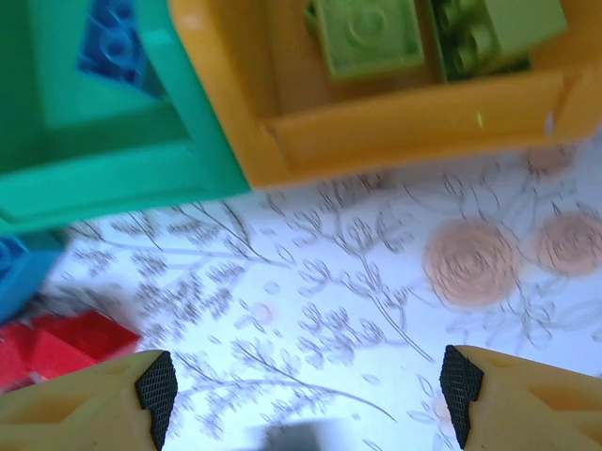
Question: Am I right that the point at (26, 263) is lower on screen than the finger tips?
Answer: no

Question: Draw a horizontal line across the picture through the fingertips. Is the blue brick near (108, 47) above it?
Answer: yes

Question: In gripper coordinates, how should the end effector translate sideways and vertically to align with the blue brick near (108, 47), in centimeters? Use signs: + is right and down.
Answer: (-8.4, -7.5)

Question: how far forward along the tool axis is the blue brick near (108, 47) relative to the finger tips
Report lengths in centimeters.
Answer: 10.4

